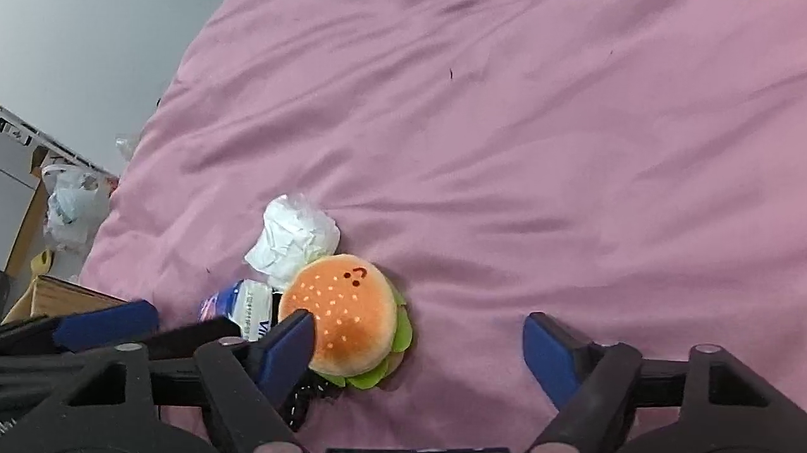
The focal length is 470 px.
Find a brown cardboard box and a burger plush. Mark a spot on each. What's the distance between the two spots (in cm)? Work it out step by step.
Brown cardboard box: at (55, 297), depth ≈ 22.6 cm
Burger plush: at (360, 318), depth ≈ 17.1 cm
Offset across the image ≈ 20.4 cm
Depth offset = 22.6 - 17.1 = 5.5 cm
Distance = sqrt(offset across the image^2 + depth offset^2) = sqrt(20.4^2 + 5.5^2) = 21.1 cm
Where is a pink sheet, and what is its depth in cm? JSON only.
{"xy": [596, 81], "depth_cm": 19.7}
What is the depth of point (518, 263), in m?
0.181
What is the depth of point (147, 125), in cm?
42.6
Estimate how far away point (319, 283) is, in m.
0.184
